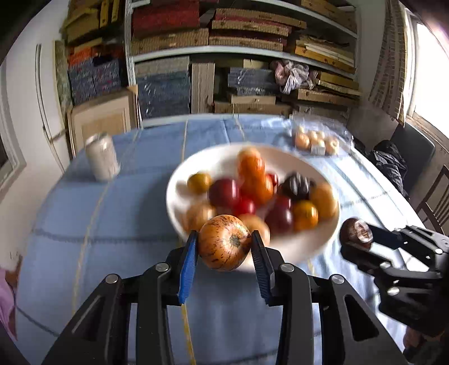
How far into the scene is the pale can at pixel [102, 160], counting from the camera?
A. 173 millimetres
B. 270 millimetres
B
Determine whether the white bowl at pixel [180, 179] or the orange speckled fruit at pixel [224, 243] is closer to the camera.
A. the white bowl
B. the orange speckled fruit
B
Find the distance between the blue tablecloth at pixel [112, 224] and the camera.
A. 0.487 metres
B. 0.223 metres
B
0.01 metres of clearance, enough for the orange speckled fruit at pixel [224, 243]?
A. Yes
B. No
B
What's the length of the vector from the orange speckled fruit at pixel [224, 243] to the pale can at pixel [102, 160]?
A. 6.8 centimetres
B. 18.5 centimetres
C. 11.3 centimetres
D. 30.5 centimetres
D
